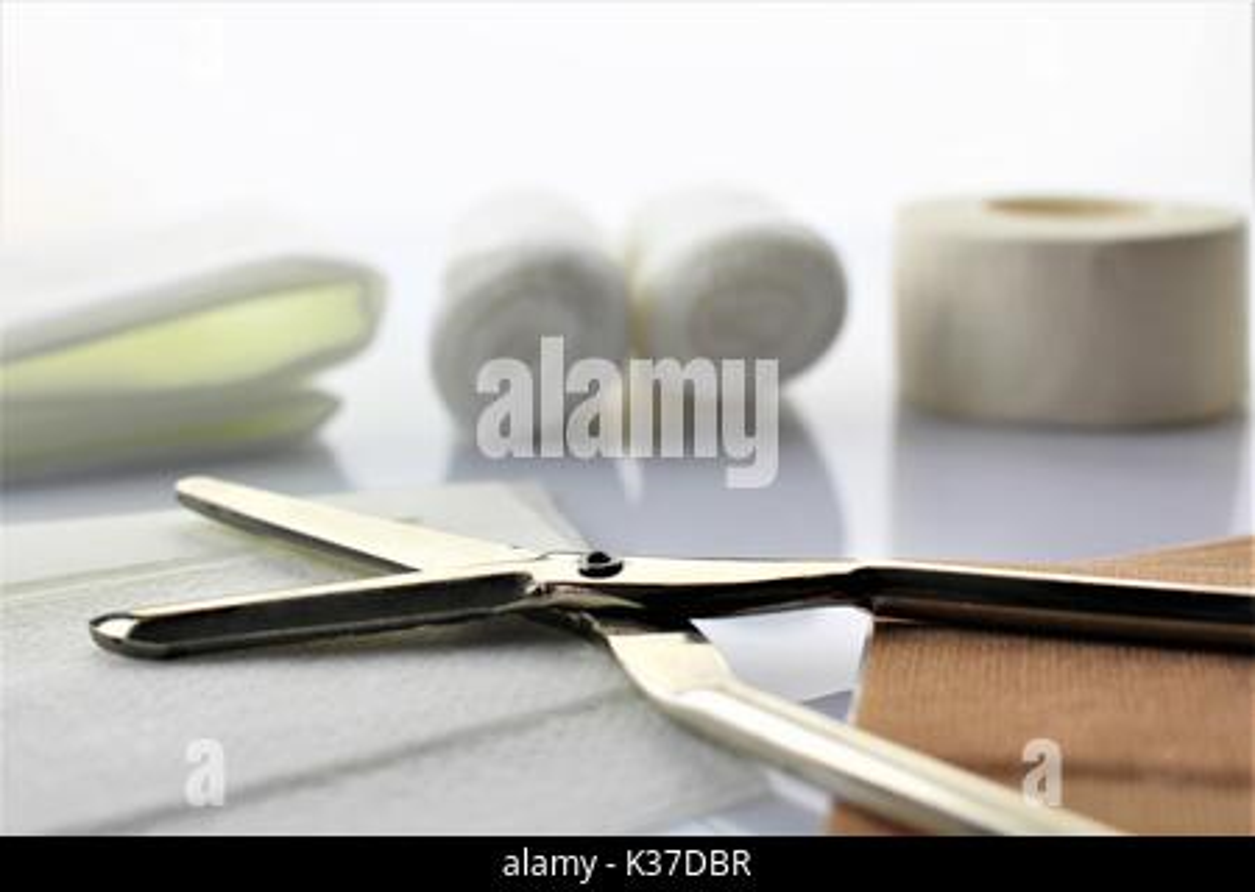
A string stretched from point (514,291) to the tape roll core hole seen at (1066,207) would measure 4.1 inches.
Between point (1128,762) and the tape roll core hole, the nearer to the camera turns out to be point (1128,762).
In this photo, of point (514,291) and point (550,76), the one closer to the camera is point (514,291).
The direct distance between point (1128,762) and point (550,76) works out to 13.2 inches.
